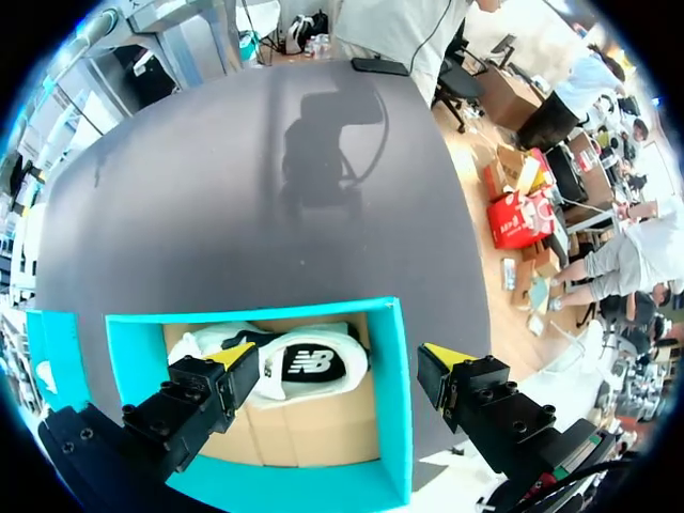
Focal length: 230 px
Measured from the camera, the shoebox wall at 392,410 is 22.2 centimetres away.
Measured from the camera, the closer of the spot at 342,338 and the spot at 153,253 is the spot at 342,338.
From where the picture was taken, the spot at 378,168 is about 38.8 centimetres away.
From the lens, the spot at 165,337 is about 29.6 centimetres away.
The depth at the spot at 149,288 is 31.2 centimetres.
The camera is separated from the spot at 276,232 by 35.0 centimetres.
From the viewpoint of this photo, the spot at 419,181 is 39.0 centimetres away.
